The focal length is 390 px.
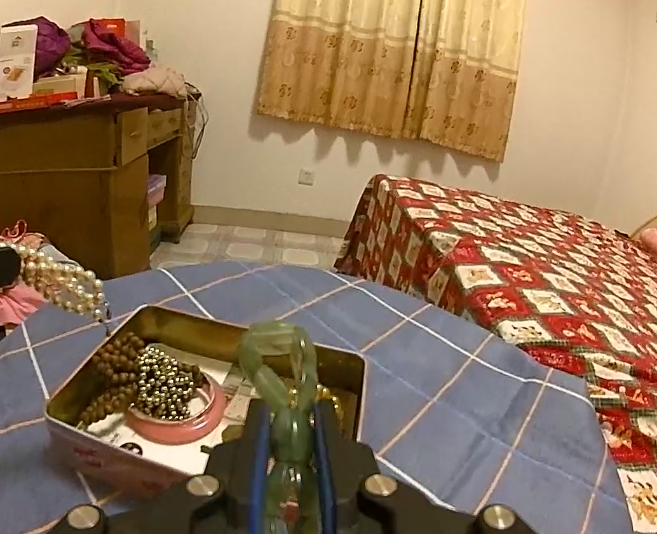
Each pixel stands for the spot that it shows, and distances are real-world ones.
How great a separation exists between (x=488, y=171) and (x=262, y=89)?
1.463 metres

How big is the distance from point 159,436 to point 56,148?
111.0cm

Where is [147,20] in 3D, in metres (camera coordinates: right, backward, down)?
(-0.969, -1.734, -1.462)

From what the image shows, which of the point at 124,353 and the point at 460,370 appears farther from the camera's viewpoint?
the point at 460,370

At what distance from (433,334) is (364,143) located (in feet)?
6.438

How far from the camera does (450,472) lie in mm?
259

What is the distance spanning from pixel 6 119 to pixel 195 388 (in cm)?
122.7

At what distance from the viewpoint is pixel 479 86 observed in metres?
2.020

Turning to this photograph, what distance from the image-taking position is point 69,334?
0.305m

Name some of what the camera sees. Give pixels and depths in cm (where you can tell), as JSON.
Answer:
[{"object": "blue checked cloth", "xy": [457, 388], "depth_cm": 35.1}, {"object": "pink bangle", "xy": [184, 426]}, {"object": "green stone bracelet", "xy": [289, 451]}, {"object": "red patterned cover", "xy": [584, 311], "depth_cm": 56.3}]

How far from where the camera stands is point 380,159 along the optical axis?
2.265 meters

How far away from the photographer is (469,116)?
2.099 m

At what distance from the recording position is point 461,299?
64.2 cm

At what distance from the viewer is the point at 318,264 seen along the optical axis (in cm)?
202.2

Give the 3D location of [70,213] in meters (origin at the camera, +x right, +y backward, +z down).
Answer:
(-0.806, -1.035, -0.194)

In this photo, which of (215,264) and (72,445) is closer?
(72,445)

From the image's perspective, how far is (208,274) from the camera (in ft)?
1.481

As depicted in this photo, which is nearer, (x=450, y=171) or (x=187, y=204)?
(x=187, y=204)
